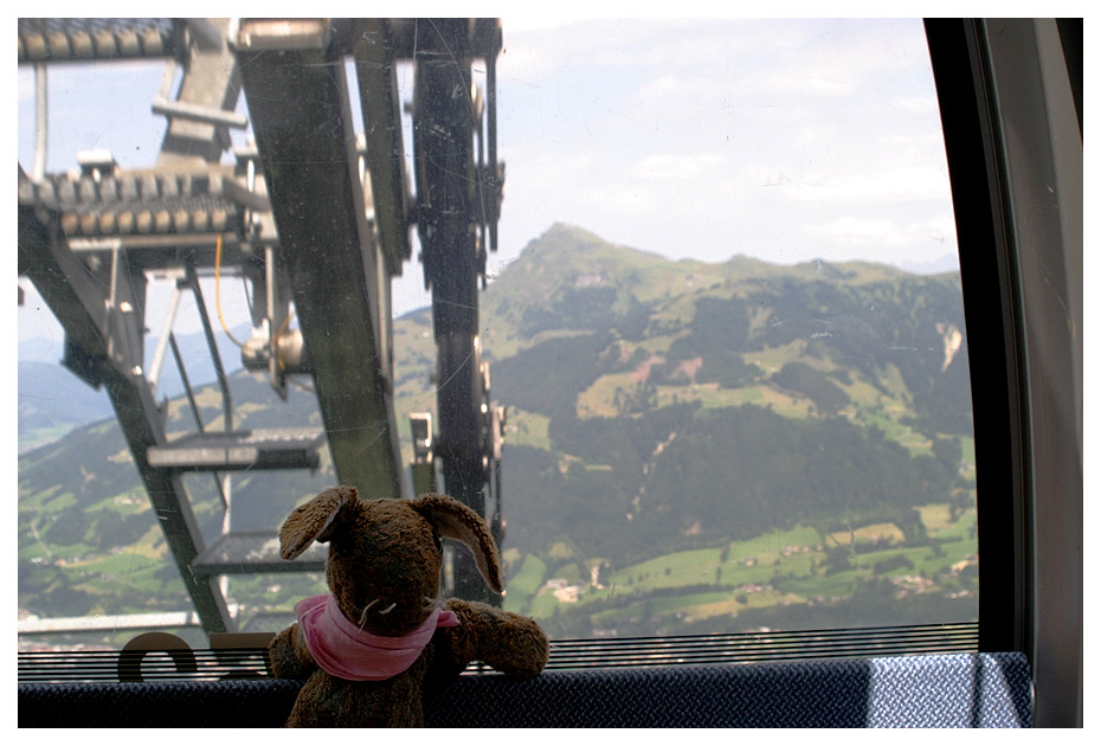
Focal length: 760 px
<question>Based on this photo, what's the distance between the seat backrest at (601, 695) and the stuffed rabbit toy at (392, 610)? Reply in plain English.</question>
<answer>Looks like 20.9 cm.</answer>
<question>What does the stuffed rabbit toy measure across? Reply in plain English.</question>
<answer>I'd say 19.8 cm.</answer>
